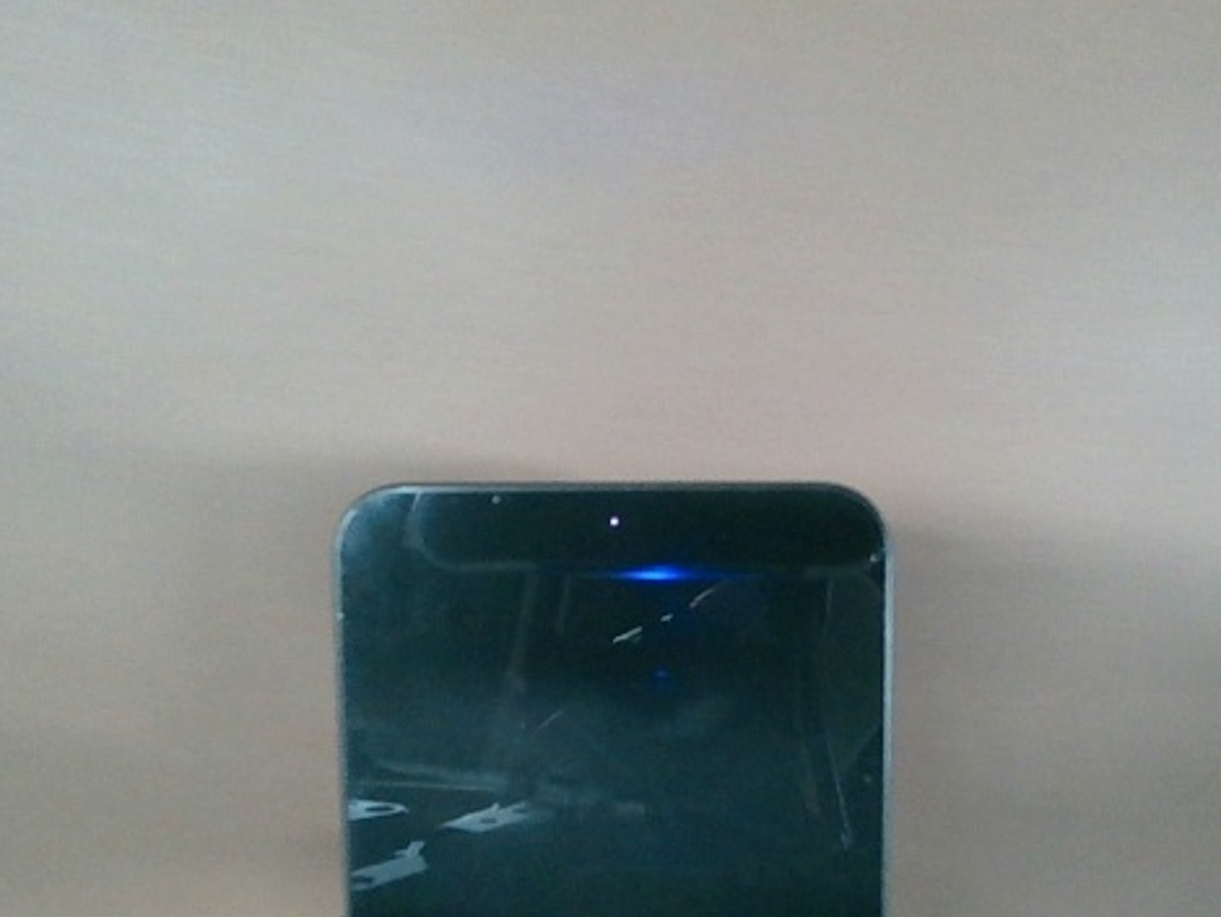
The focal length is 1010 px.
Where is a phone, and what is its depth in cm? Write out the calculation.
Position in the image: (616, 692)
Edge pixels: (346, 787), (884, 787)
Size in pixels = 884 - 346 = 538 px
Real size ≈ 7.7 cm
Distance = focal length * real size / size in pixels = 1010 * 7.7 / 538 = 14.5 cm
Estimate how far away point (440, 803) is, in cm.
14.4
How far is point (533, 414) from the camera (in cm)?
20.3
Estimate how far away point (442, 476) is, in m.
0.203
